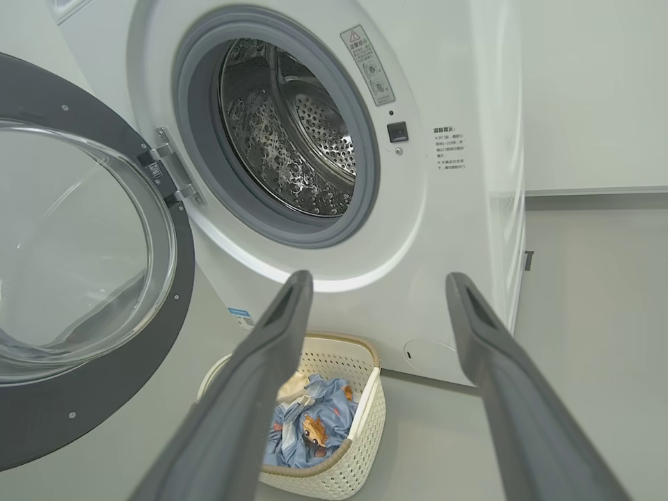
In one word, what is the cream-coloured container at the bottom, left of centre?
Basket
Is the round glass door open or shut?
Wide open
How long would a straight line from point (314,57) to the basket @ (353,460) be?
approximately 0.484 metres
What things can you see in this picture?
A white washing machine, a laundry basket with clothes in it, and two gripper fingers.
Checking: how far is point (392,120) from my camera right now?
approximately 0.360 metres
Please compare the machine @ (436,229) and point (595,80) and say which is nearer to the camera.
the machine @ (436,229)
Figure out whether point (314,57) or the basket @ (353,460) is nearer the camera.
point (314,57)
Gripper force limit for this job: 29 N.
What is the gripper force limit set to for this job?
29 N
